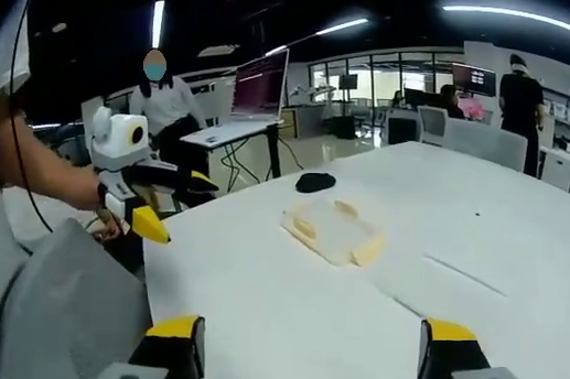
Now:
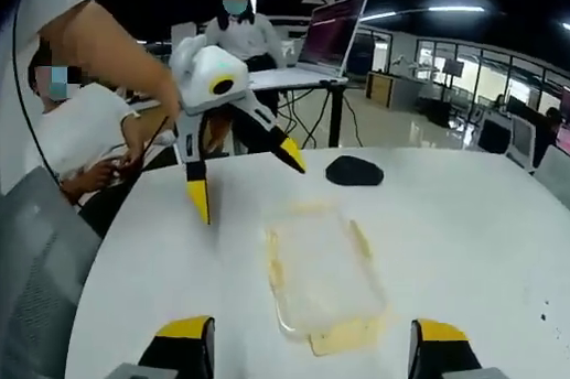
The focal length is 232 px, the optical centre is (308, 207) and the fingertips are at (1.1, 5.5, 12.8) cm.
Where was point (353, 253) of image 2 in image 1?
[344, 220]
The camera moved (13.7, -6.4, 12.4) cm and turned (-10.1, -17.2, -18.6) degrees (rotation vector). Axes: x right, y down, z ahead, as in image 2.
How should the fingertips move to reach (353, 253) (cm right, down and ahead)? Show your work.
Same point in image 1: (344, 220)
Lens distortion: small
Without the rotation = (344, 220) rotated by (10.1, 17.2, 18.6) degrees = (420, 203)
Parallax in x = 420 - 353 = 67 px
Pixels from centre = 420 - 308 = 112 px
Depth = (focal length · move right - pixels from centre · move ahead) / parallax = (232 · 13.7 - 112 · 12.4) / 67 = (3178.4 - 1388.8) / 67 = 1789.6 / 67 = 26.7 cm
Right of the camera ≈ 5.3 cm
Down from the camera ≈ 5.5 cm
From the fingertips = (right, down, depth) - fingertips = (5.3, 5.5, 26.7) - (1.1, 5.5, 12.8) = (4.2, 0.0, 13.9) cm
Would the fingertips close on that exact spot? no
